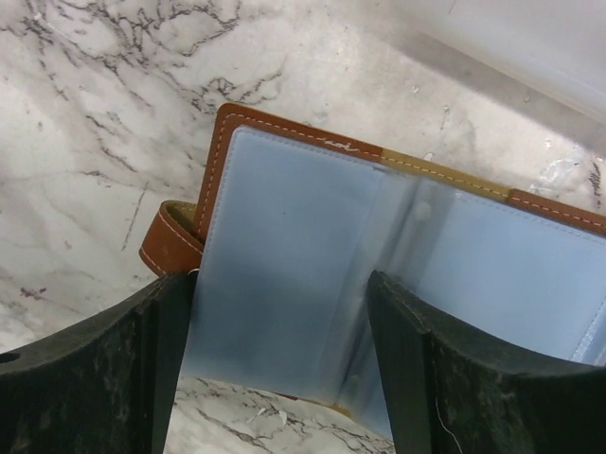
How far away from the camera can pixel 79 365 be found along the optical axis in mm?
71

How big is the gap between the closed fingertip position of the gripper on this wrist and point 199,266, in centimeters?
2.9

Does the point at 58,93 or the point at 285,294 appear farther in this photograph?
the point at 58,93

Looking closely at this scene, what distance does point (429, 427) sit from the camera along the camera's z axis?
0.270ft

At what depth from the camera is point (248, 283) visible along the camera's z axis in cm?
13.7

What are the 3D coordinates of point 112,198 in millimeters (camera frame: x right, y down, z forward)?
(-78, -12, 167)

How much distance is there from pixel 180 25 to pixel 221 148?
0.172 feet

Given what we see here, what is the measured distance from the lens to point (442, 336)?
0.09 metres

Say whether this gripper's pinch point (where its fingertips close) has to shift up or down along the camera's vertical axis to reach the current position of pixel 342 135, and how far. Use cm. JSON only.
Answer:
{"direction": "up", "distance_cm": 4.9}

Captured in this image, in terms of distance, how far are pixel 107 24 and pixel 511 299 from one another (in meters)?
0.17

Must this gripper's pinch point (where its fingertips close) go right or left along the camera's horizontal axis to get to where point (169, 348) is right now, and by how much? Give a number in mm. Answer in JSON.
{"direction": "left", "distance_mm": 31}

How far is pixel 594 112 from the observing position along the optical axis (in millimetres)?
104

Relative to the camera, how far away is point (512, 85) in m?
0.13

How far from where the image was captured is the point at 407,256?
0.444 feet

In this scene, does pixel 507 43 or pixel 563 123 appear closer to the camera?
pixel 507 43

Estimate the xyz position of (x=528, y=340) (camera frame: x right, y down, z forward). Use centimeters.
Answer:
(7.4, 3.7, 13.4)

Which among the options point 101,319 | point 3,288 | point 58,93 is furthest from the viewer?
point 3,288

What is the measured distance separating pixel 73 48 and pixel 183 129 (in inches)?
2.12

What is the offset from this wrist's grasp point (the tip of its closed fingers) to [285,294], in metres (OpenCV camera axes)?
(0.003, 0.003, -0.011)

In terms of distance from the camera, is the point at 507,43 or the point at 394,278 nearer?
the point at 507,43

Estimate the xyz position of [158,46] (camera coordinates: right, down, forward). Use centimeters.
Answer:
(-5.3, -6.6, 15.0)

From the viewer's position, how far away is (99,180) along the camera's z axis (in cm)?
16.6

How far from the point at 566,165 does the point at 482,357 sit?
0.09m

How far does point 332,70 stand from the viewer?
0.461 feet

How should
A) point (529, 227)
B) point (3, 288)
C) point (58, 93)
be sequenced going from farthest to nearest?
1. point (3, 288)
2. point (58, 93)
3. point (529, 227)

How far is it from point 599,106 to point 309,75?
85 mm

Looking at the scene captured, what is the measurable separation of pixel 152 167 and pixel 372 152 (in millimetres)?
86
